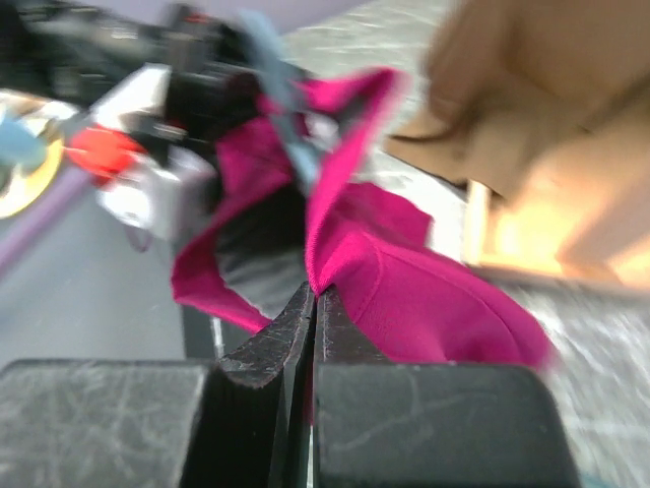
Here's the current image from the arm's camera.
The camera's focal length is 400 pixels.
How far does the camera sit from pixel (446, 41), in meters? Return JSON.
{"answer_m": 0.417}
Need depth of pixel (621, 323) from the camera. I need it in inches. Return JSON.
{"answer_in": 17.5}
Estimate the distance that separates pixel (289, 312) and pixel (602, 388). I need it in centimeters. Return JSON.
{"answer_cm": 46.3}
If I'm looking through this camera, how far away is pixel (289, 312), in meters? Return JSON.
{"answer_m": 0.110}
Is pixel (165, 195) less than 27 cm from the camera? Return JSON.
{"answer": true}
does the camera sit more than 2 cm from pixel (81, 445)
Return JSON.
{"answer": true}
